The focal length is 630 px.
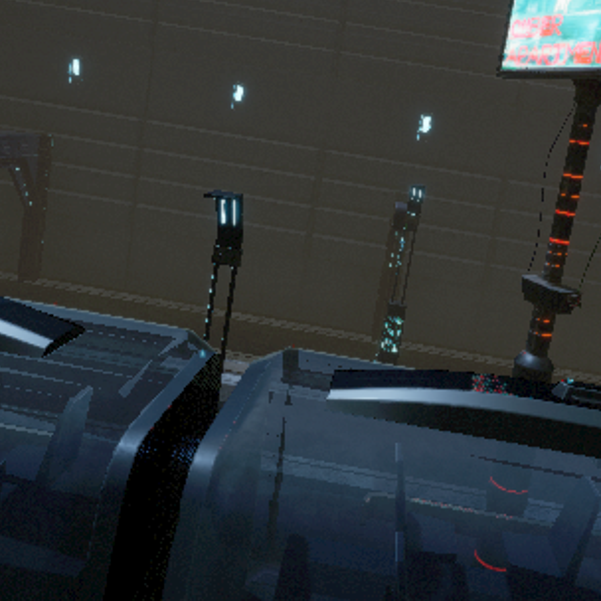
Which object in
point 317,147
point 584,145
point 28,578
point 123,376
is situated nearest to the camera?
point 28,578

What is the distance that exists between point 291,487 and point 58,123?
15.1 metres

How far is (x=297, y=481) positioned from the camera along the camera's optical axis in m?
12.7

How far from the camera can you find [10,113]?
21439mm

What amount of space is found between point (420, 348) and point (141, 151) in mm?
11408

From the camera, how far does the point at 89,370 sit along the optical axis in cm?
1626

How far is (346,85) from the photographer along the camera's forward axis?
64.7 feet

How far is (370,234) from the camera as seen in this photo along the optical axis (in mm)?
20645

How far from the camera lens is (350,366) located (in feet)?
61.2

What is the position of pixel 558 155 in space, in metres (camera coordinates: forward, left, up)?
(19.24, -8.36, 4.69)

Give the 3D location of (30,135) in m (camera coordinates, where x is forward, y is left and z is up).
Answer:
(20.11, 8.29, 5.24)

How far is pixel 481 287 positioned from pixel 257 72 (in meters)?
10.2

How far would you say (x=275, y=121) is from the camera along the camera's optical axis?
20.4 meters

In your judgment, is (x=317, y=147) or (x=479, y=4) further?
(x=317, y=147)

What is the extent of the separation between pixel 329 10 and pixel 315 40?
1021 millimetres

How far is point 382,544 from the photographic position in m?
11.2

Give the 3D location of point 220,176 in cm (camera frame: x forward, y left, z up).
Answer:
(2092, 257, 416)

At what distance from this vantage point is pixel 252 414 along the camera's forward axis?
5.03 meters

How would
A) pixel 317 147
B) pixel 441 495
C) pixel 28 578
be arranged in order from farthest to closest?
pixel 317 147, pixel 441 495, pixel 28 578

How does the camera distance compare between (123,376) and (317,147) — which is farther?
(317,147)

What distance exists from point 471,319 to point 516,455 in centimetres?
1239

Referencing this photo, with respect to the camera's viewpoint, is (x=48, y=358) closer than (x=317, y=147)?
Yes

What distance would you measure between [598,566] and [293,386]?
8.15 meters
